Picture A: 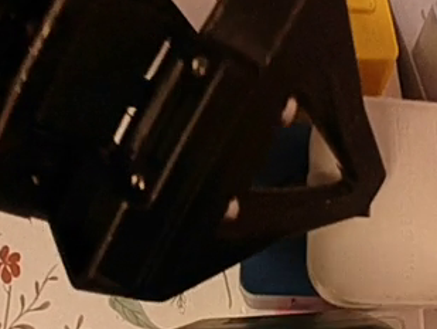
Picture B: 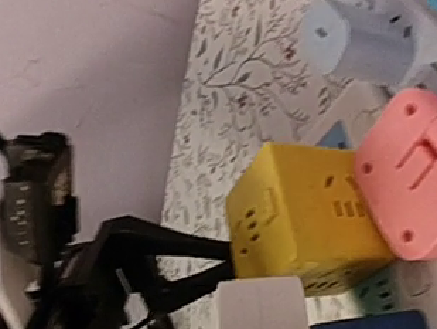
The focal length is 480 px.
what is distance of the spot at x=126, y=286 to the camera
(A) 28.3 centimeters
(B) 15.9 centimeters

A

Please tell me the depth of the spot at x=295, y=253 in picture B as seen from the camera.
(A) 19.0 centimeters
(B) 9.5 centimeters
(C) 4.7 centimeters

A

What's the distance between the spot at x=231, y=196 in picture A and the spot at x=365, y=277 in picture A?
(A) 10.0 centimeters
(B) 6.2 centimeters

B

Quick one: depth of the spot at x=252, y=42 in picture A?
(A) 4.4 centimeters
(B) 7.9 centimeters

B

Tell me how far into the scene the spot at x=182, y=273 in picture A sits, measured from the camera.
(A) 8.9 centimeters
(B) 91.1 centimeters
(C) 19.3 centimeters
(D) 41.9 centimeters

A

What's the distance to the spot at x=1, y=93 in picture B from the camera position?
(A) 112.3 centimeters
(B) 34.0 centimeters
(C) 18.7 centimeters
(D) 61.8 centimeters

D

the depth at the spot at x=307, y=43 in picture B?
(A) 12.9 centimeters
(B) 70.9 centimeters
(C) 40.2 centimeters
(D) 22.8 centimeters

D

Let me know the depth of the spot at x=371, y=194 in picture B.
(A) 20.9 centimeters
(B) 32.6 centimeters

A

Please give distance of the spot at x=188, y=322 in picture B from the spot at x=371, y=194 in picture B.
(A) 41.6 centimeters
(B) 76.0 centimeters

A

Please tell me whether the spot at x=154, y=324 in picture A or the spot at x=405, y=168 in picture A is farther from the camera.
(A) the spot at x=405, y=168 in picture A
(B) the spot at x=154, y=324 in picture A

B

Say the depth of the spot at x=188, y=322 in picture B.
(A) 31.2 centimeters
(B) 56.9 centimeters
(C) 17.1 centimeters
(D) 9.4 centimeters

B

